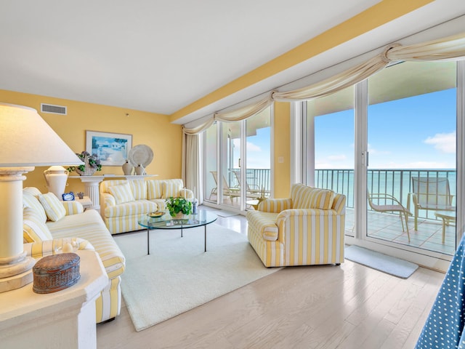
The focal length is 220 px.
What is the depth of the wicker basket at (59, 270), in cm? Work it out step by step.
Endpoints: (32, 272), (80, 272)
Real size ~ 16.1 cm
Apparent size = 80 - 32 = 48 px
Depth = focal length * real size / apparent size = 220 * 16.1 / 48 = 73.8 cm
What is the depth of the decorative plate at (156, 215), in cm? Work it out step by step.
Endpoints: (147, 215), (165, 213)
Real size ~ 24.5 cm
Apparent size = sqrt((165 - 147)**2 + (215 - 213)**2) = 18 px
Depth = focal length * real size / apparent size = 220 * 24.5 / 18 = 299.4 cm
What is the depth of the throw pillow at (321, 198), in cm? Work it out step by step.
Endpoints: (312, 199), (333, 199)
Real size ~ 23.8 cm
Apparent size = 333 - 312 = 21 px
Depth = focal length * real size / apparent size = 220 * 23.8 / 21 = 249.3 cm
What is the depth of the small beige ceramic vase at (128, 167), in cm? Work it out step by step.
Endpoints: (127, 160), (127, 175)
Real size ~ 35.9 cm
Apparent size = 175 - 160 = 15 px
Depth = focal length * real size / apparent size = 220 * 35.9 / 15 = 526.5 cm
